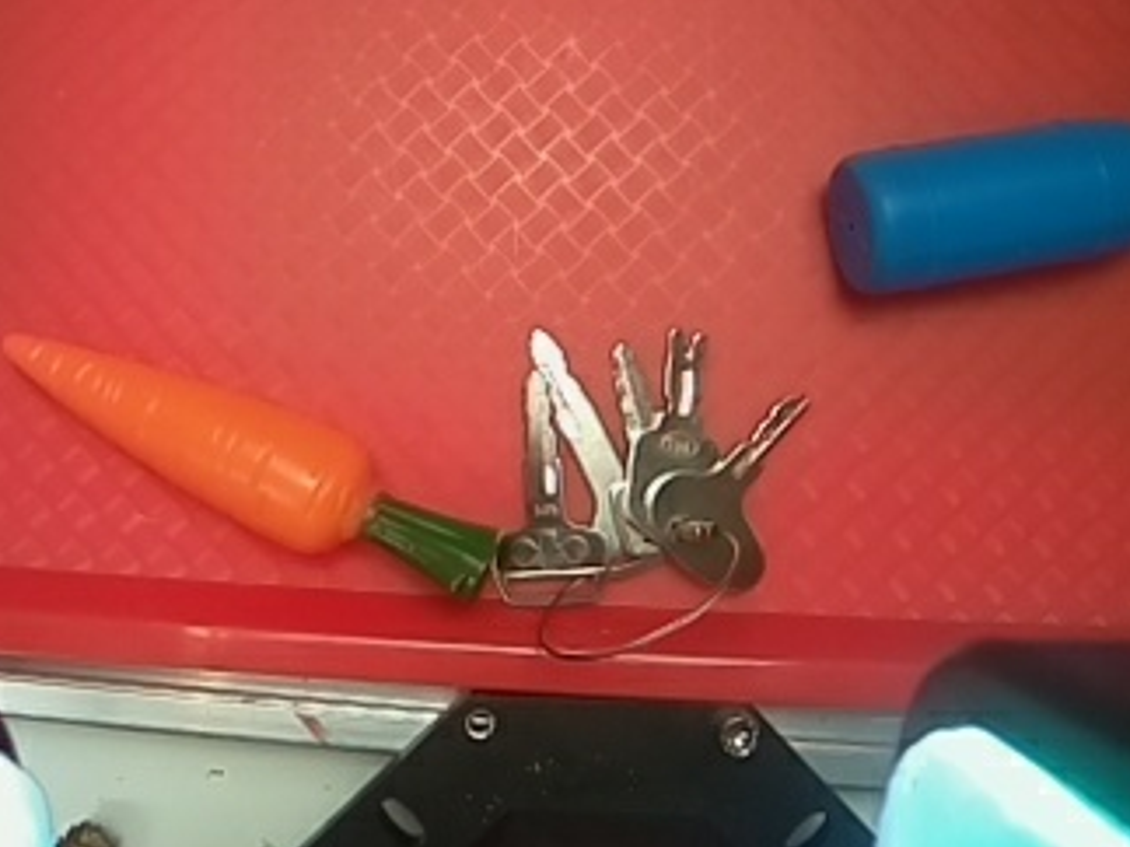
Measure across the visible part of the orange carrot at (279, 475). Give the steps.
Real span ≈ 12.2 cm
Edges: (25, 374), (487, 558)
Span in the image = √((487 - 25)² + (558 - 374)²) = 497 px
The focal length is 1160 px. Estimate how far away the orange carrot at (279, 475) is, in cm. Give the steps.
Distance from the camera = focal length · real span / span in the image = 1160 · 12.2 / 497 = 28.5 cm
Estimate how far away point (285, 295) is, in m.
0.289
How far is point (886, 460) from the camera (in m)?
0.281
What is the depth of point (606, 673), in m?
0.267
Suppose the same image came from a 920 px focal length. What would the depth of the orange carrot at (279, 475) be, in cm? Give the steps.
Distance from the camera = focal length · real span / span in the image = 920 · 12.2 / 497 = 22.6 cm
